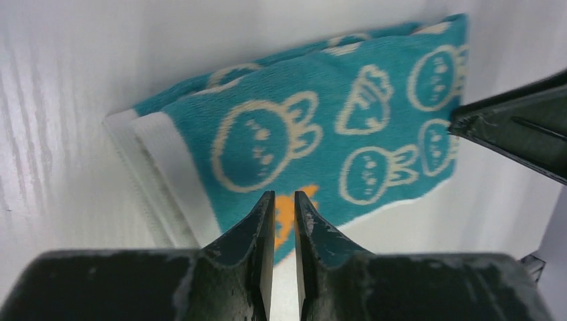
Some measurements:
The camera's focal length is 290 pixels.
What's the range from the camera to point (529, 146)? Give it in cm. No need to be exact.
19cm.
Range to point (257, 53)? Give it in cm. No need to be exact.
17cm.
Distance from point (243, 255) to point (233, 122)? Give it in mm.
100mm.
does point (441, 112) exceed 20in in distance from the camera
No.
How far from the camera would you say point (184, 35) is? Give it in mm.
149mm.
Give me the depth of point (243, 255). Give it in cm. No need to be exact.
7cm.
